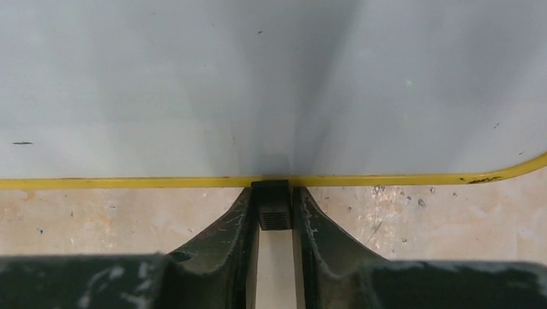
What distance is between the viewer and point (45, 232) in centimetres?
16.1

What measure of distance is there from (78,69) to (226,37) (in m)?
0.039

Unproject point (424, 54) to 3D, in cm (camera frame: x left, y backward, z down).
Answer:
(-3.5, -7.6, -2.3)

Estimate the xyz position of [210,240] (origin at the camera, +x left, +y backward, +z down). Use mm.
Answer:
(15, -84, 21)

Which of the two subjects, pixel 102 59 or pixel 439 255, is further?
pixel 439 255

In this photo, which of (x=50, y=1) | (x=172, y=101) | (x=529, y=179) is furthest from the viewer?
(x=529, y=179)

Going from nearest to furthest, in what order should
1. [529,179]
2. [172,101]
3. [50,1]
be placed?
[50,1]
[172,101]
[529,179]

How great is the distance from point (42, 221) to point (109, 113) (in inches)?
3.76

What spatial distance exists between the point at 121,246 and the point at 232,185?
0.059 meters

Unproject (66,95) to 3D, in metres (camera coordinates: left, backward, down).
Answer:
(0.056, -0.093, -0.016)

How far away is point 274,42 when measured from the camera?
0.074 meters

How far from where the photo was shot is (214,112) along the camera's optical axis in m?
0.098

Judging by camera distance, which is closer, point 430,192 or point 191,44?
point 191,44

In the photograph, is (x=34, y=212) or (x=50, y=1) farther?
(x=34, y=212)

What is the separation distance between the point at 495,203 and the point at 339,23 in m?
0.125

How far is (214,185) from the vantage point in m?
0.154

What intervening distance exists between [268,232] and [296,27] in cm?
10.4

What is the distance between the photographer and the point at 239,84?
87 millimetres

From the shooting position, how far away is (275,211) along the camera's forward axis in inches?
5.52

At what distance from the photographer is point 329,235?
87 millimetres

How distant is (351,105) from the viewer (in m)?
0.094

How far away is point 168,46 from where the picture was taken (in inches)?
2.99
